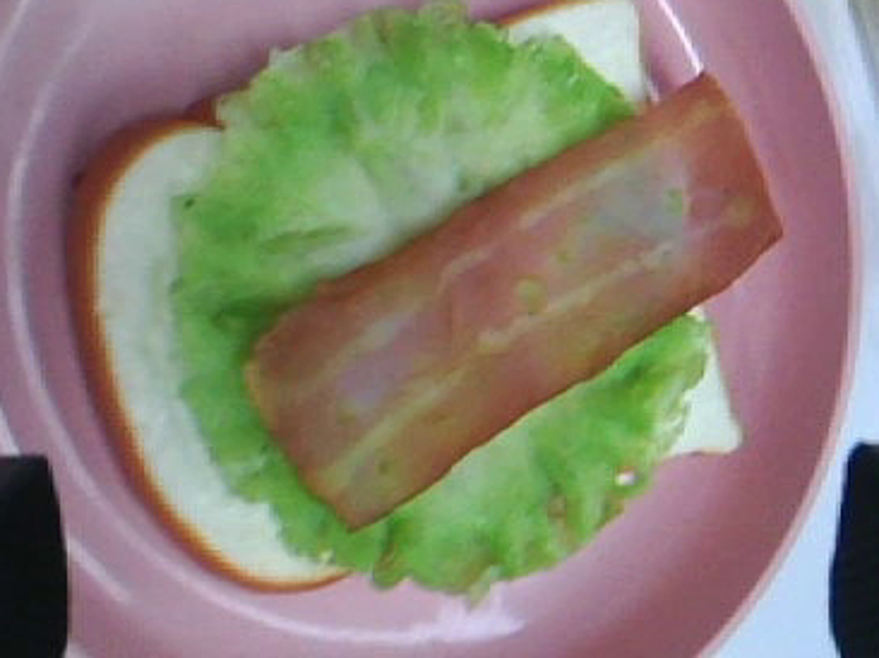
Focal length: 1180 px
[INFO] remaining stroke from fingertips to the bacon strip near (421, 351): 10.2 cm.
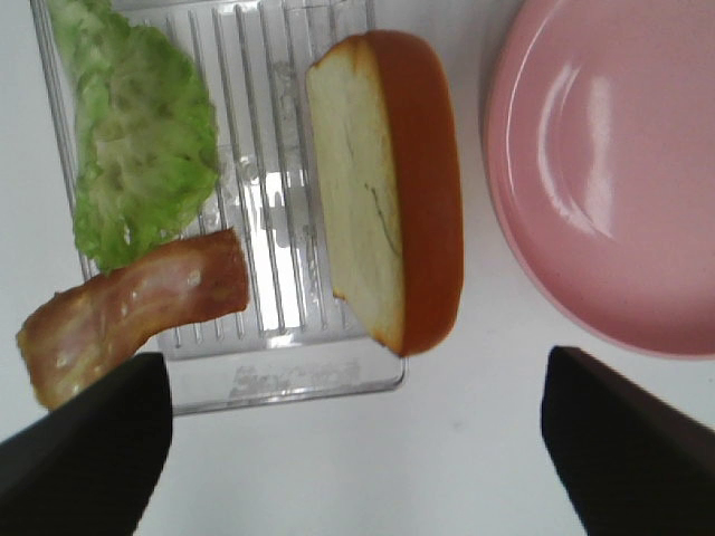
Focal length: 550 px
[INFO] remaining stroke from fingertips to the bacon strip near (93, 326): 10.2 cm.
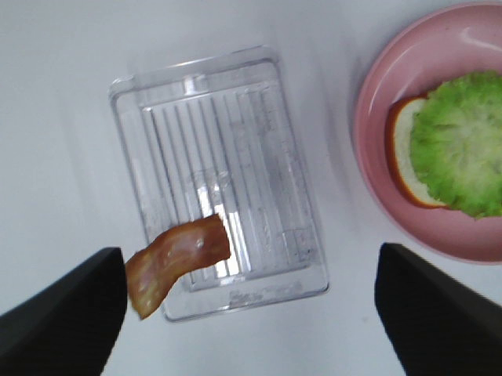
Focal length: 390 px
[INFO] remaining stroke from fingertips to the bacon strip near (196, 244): 19.6 cm.
